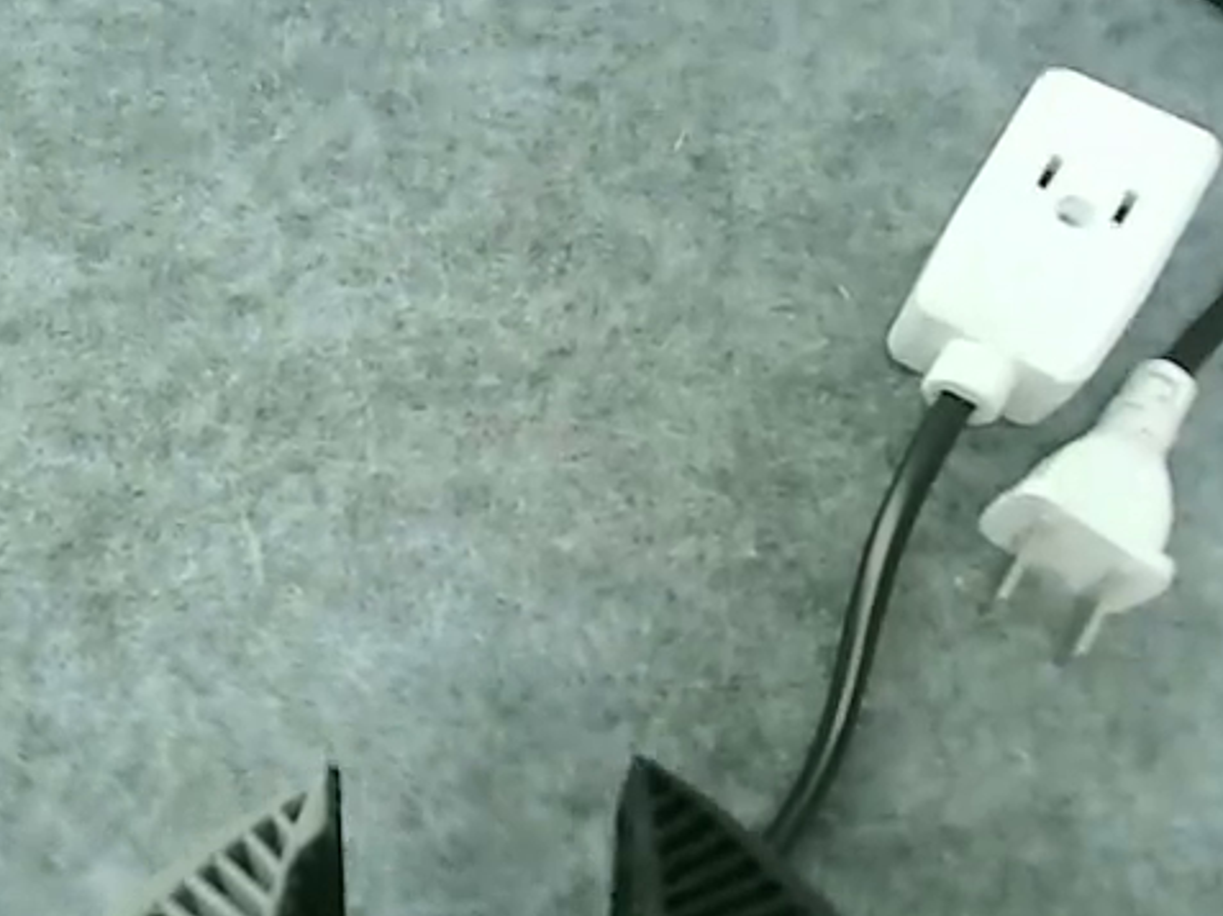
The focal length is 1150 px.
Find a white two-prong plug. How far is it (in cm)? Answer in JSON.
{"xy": [1083, 522], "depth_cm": 16.5}
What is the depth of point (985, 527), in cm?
17.6
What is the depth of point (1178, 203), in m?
0.17
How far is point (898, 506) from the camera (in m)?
0.17
